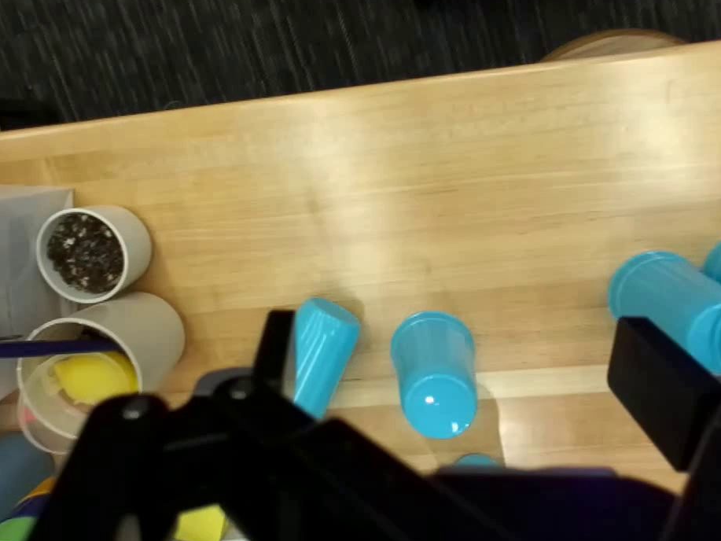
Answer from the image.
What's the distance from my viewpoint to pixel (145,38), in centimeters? 146.9 centimeters
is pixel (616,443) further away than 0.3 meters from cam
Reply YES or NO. YES
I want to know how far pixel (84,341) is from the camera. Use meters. 0.453 meters
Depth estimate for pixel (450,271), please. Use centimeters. 51.5 centimeters
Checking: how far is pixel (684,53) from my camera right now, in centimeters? 46.0 centimeters
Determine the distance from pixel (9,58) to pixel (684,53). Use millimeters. 1634 millimeters
